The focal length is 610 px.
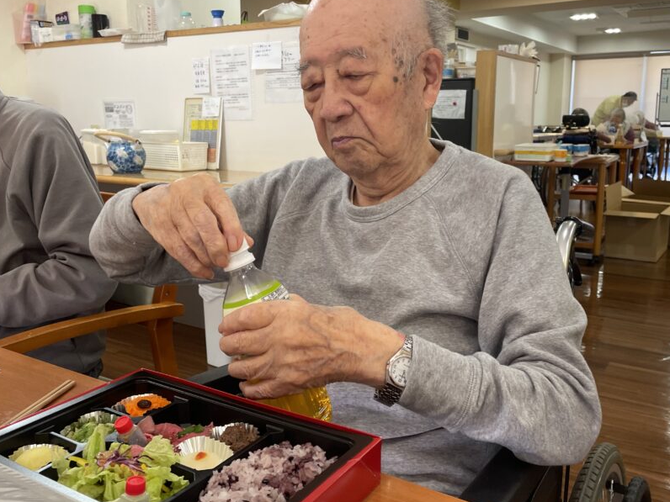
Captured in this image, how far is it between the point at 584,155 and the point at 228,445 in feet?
16.0

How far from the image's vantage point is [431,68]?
103 centimetres

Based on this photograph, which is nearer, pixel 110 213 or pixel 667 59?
pixel 110 213

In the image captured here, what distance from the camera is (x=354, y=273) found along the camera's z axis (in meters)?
1.03

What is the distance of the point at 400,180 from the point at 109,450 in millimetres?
641

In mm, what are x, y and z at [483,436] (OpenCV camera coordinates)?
(187, 234, 767)

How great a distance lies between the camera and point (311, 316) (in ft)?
2.29

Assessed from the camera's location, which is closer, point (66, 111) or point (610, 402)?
point (610, 402)

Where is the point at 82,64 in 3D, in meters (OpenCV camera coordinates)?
(-1.54, -1.15, 3.76)

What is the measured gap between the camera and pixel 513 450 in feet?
2.49

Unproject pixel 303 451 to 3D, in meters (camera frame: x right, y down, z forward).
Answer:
(-0.03, 0.20, 0.62)

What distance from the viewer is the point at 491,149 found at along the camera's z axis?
13.1 feet

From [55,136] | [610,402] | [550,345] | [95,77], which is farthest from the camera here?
[95,77]

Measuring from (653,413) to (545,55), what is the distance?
14.3m

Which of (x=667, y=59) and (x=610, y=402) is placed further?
(x=667, y=59)

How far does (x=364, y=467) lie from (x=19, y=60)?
4.37 m

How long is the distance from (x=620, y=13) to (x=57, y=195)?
40.3 ft

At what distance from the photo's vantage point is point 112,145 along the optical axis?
9.85 feet

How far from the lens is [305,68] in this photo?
101 cm

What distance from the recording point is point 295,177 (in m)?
1.19

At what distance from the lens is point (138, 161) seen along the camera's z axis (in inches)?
118

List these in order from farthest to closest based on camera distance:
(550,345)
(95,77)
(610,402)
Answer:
1. (95,77)
2. (610,402)
3. (550,345)

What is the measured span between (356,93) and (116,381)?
0.55 metres
